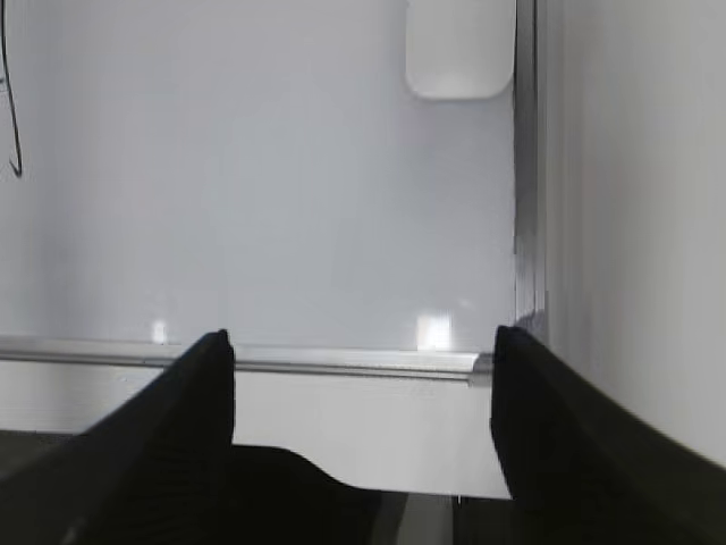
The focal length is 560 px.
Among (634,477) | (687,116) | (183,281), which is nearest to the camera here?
(634,477)

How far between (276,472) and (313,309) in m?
0.121

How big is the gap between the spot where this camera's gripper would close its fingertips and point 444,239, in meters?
0.244

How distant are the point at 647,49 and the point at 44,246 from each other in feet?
1.414

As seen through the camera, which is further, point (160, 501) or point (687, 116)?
point (687, 116)

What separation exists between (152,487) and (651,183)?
1.106 feet

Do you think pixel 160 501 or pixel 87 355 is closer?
pixel 160 501

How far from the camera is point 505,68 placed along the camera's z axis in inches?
13.68

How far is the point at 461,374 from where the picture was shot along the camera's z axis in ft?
1.161

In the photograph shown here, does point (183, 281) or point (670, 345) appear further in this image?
point (183, 281)

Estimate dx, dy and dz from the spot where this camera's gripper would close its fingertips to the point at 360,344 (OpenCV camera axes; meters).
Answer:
(-0.002, 0.037, 0.251)

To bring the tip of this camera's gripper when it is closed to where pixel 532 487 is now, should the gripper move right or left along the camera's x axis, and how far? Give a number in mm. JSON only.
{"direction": "right", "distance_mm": 30}

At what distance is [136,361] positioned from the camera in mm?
406

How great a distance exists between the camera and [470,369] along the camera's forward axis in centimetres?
35.4

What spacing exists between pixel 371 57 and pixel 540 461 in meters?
0.317

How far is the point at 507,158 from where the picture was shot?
0.350 metres

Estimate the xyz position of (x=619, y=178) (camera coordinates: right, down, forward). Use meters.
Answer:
(0.155, -0.045, 0.341)

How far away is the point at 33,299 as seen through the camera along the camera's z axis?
0.421m

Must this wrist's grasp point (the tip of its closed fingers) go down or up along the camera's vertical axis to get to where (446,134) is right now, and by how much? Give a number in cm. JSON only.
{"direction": "up", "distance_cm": 10.0}

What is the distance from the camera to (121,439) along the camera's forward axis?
78 millimetres

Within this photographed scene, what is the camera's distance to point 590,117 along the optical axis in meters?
0.343

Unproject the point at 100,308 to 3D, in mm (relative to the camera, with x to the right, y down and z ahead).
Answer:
(-194, 41, 410)

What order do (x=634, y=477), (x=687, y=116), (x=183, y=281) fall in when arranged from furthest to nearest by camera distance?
(x=183, y=281)
(x=687, y=116)
(x=634, y=477)

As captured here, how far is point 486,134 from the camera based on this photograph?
0.351 meters

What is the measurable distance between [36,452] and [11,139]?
0.778ft

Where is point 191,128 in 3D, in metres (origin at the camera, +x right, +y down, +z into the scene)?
(-0.122, -0.086, 0.391)

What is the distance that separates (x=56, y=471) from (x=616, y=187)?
339 mm
